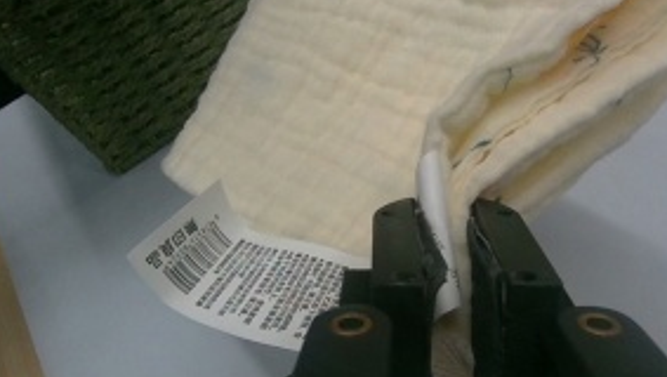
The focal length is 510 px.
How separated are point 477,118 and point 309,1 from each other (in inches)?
3.84

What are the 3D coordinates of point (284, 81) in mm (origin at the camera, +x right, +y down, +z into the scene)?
(-17, -39, 193)

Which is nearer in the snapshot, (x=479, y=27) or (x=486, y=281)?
(x=486, y=281)

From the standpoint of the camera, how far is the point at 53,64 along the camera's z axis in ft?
0.968

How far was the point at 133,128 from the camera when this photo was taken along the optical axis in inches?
13.34

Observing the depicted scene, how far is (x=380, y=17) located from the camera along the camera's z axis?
0.178 metres

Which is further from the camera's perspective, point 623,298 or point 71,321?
point 71,321

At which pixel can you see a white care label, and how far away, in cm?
[234,272], 15.4 cm

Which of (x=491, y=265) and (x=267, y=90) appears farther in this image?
(x=267, y=90)

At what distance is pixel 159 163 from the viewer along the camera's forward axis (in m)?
0.348

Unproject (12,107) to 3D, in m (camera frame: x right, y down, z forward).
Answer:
(-0.259, -0.066, 0.456)

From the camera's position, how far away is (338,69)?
0.596ft

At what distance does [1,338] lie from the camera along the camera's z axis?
1.007ft

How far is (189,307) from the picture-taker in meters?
0.137

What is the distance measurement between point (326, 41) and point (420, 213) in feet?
0.322

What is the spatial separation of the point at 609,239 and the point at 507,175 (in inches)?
5.04

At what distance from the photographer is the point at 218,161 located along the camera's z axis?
0.644 feet

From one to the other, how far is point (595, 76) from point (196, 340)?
211 mm
